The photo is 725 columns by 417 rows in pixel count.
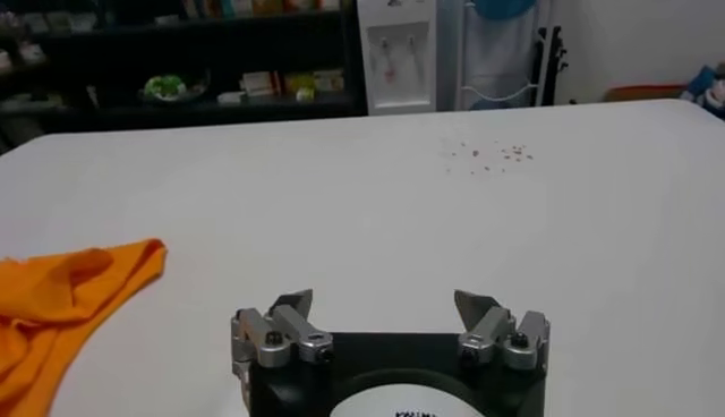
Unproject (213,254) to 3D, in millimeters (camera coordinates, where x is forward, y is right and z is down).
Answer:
(397, -164, 47)

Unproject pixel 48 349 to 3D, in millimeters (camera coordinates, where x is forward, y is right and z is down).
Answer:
(312, -270, 118)

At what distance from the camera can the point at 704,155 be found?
442 millimetres

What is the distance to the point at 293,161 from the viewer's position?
0.548 meters

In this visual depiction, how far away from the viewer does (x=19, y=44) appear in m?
1.636

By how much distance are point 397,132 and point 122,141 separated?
51.8 cm

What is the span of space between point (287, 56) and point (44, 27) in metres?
1.267

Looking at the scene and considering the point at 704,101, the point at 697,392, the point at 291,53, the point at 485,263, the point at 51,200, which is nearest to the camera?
the point at 697,392

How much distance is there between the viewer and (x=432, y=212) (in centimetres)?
41.4

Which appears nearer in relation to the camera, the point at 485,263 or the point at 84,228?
the point at 485,263

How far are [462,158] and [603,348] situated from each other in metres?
0.296

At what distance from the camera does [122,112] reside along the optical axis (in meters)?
1.892

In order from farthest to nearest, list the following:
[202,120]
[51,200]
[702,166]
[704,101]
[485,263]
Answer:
[202,120], [704,101], [51,200], [702,166], [485,263]

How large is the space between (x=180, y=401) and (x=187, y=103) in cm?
193.6

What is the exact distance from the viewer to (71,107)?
206.9 centimetres

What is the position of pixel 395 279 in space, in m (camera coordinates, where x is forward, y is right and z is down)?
(0.339, 0.027, 0.063)

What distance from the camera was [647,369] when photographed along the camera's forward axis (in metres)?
0.247

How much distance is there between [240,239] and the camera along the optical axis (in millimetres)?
412

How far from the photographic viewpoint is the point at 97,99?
6.479 ft

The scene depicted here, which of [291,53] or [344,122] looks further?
[291,53]

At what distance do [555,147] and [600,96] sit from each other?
166.2 centimetres

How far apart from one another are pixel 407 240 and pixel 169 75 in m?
2.160

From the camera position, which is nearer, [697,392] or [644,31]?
[697,392]
